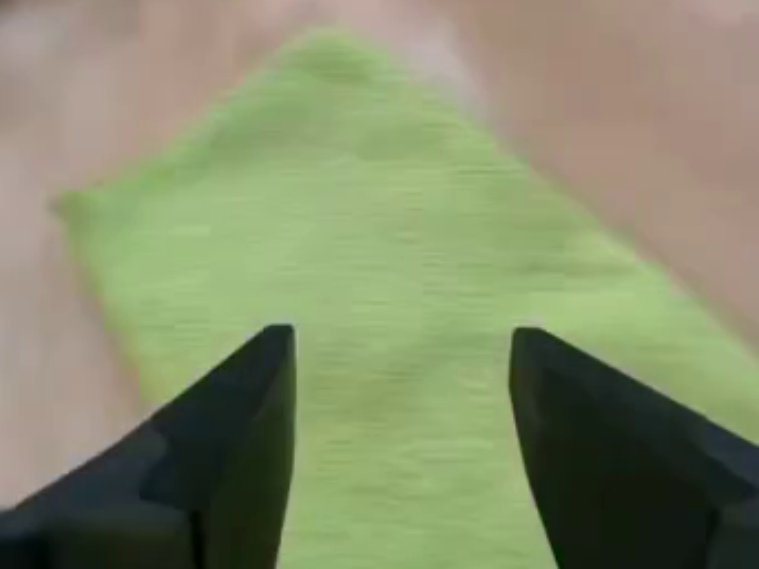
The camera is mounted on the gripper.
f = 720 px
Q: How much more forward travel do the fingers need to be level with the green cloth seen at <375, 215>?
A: around 162 millimetres
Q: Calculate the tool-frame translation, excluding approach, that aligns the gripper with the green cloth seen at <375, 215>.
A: left by 4 millimetres, down by 33 millimetres
